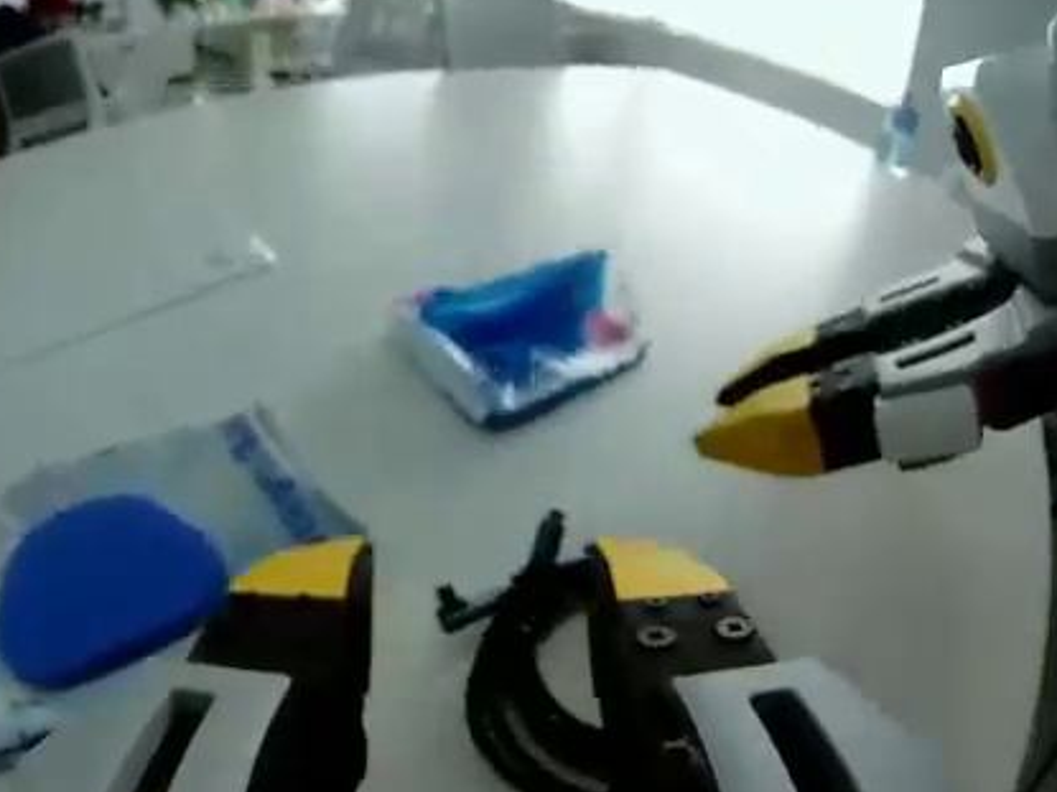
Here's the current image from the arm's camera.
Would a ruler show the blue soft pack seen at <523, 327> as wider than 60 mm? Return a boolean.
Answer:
true
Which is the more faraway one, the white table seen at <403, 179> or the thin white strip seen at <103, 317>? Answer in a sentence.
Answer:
Out of the white table seen at <403, 179> and the thin white strip seen at <103, 317>, the one further from the camera is the white table.
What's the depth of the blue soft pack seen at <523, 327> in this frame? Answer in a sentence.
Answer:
The distance from the camera to the blue soft pack seen at <523, 327> is 0.304 m.
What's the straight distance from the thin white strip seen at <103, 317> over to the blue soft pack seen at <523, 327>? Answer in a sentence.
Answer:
In the real scene, the thin white strip seen at <103, 317> and the blue soft pack seen at <523, 327> are separated by 0.282 m, point to point.
